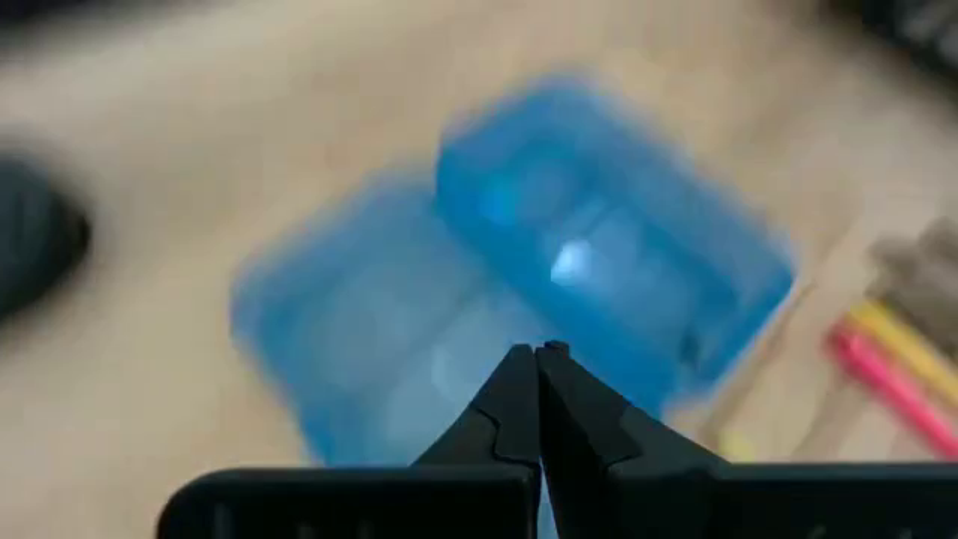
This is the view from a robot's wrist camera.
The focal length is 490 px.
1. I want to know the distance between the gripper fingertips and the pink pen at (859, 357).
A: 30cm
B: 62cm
A
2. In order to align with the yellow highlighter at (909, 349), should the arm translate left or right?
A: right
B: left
A
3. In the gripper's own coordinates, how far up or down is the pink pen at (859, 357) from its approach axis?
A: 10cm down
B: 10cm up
A
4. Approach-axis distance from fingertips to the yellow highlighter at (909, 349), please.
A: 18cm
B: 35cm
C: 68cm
A
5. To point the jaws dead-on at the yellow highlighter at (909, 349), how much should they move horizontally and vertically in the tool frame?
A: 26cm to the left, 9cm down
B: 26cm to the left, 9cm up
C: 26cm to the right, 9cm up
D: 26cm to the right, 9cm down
D
